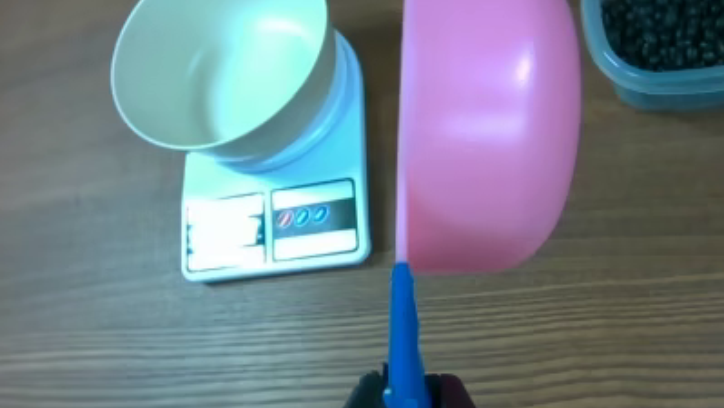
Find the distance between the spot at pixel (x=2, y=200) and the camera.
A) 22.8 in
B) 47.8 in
A)
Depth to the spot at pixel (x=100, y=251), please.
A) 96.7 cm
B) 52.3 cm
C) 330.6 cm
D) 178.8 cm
B)
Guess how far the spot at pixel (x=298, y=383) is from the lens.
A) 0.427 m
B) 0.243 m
A)
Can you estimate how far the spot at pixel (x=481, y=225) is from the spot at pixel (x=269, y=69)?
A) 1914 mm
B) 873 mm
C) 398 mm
C)
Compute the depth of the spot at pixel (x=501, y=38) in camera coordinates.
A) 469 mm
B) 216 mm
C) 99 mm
C)
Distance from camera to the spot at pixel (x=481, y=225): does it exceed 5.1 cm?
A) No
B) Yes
B)
